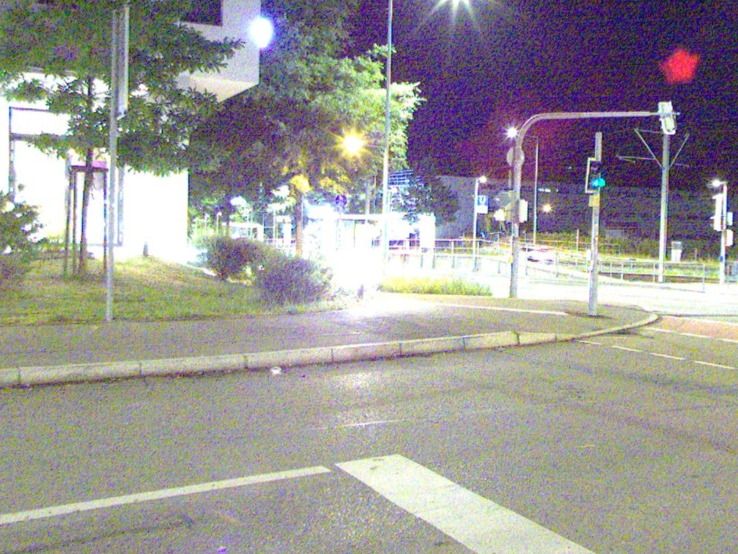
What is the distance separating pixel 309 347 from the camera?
8.57 m

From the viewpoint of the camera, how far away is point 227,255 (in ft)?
56.9

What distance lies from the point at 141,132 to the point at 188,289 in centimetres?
277

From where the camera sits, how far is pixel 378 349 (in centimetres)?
918

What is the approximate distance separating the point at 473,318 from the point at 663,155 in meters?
31.1

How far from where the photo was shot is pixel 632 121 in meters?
37.6

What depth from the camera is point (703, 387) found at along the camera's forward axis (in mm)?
7616

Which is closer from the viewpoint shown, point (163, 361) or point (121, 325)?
point (163, 361)

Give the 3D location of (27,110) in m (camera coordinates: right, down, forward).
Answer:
(-8.86, -4.13, 19.50)

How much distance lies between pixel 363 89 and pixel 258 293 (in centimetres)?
2309

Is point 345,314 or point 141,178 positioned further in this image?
point 141,178

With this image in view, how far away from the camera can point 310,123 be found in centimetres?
3007

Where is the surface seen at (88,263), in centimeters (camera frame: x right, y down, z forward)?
(-565, -27, 1531)

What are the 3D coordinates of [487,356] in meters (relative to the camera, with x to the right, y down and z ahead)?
(1.37, 0.88, 9.07)

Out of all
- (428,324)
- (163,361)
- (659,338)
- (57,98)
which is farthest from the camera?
(57,98)

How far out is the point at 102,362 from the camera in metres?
7.20

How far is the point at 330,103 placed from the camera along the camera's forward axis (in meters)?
29.1

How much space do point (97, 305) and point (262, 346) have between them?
116 inches

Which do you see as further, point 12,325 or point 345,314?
point 345,314

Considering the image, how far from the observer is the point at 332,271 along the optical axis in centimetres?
1310

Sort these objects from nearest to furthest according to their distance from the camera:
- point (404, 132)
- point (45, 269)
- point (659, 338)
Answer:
point (659, 338), point (45, 269), point (404, 132)

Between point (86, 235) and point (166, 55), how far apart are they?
15.0 feet

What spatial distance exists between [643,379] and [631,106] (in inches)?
716
